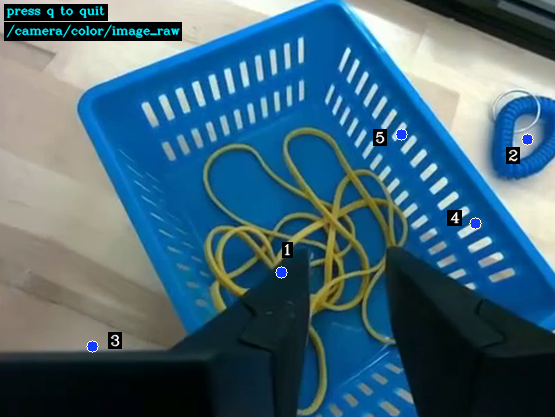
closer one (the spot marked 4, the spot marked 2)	the spot marked 4
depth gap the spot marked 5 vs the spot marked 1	77 mm
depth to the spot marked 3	173 mm
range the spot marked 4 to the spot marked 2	92 mm
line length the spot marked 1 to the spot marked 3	123 mm
